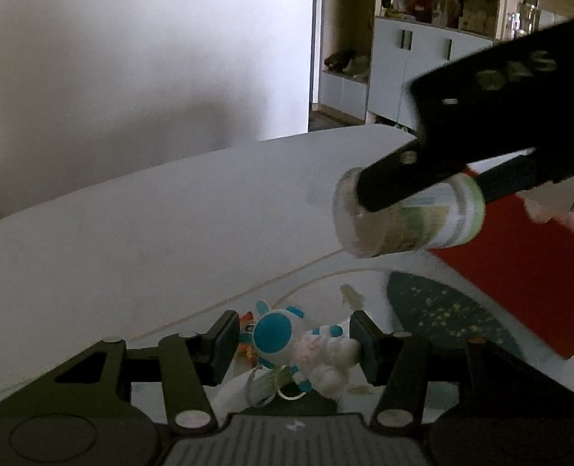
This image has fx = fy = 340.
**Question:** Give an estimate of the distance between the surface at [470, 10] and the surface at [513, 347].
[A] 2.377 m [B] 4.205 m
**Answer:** A

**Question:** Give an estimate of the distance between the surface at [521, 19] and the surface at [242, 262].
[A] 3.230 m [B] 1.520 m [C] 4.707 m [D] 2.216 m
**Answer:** D

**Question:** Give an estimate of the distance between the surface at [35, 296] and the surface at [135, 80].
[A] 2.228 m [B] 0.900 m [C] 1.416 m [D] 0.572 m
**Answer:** B

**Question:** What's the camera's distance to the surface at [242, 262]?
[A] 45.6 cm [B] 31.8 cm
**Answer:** B

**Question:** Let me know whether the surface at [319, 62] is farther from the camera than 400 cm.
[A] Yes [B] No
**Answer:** B

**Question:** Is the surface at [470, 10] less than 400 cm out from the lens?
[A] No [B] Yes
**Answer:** B

